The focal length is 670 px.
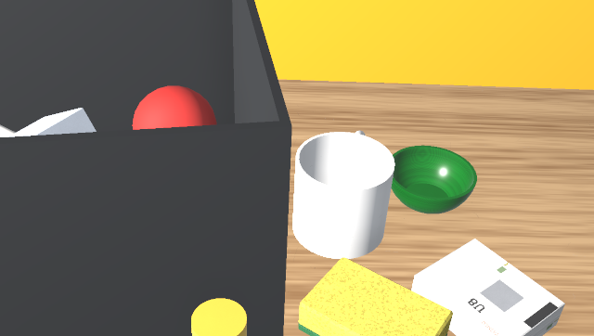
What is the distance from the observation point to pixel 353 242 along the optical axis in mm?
583

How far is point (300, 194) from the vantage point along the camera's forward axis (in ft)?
1.900

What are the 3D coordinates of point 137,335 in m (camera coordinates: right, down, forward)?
(-0.106, 0.112, 0.444)

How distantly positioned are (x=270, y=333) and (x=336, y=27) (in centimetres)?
62.0

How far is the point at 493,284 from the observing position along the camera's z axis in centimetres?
53.9

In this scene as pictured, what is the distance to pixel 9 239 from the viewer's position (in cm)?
37.8

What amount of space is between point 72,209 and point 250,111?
0.634 feet

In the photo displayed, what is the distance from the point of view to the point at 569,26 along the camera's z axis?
0.989m

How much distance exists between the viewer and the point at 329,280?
20.90 inches

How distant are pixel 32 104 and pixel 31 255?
0.308 m

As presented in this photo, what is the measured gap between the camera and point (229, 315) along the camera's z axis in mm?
362

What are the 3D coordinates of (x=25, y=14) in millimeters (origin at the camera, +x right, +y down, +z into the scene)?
(-243, -137, 600)

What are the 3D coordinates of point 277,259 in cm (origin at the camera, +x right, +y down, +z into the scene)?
(-1.2, 5.8, 42.3)

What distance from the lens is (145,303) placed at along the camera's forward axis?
42.7cm

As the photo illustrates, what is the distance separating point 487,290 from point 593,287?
115 mm

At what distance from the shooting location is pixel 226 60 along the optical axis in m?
0.661

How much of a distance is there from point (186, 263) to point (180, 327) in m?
0.060
